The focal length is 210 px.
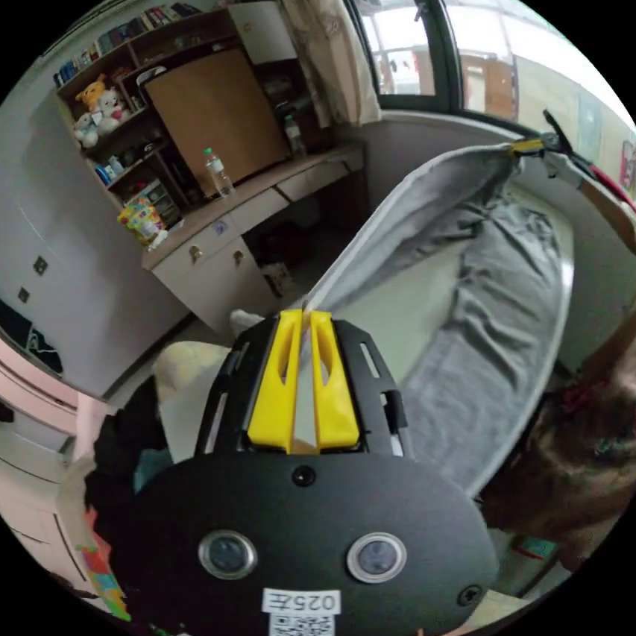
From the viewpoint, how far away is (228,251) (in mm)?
941

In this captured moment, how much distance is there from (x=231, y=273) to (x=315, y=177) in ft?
2.235

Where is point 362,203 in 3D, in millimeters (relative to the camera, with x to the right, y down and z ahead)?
(319, -797, 1311)

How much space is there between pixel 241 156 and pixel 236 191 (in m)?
0.194

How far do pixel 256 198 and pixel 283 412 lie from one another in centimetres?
101.3

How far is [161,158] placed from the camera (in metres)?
0.643

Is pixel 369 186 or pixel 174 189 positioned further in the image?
pixel 369 186

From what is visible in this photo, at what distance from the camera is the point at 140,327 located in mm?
1200

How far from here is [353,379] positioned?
0.080 metres

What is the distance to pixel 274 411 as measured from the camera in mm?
68

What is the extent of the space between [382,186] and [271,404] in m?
1.429

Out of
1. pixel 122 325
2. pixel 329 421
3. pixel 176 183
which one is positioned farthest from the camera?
pixel 122 325

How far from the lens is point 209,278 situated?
0.961 meters

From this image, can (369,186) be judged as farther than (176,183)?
Yes

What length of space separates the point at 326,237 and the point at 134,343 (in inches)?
71.81

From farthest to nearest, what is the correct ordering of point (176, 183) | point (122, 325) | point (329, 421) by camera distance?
point (122, 325) → point (176, 183) → point (329, 421)

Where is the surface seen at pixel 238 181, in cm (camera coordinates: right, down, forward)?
(-41.5, -71.7, 90.8)

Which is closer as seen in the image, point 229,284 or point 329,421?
point 329,421

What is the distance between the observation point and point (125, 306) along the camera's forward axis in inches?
41.05

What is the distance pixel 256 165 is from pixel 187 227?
467 mm

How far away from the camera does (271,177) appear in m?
0.859

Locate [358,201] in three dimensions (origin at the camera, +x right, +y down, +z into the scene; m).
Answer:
(0.292, -0.821, 1.333)

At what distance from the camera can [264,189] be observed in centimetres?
83.5
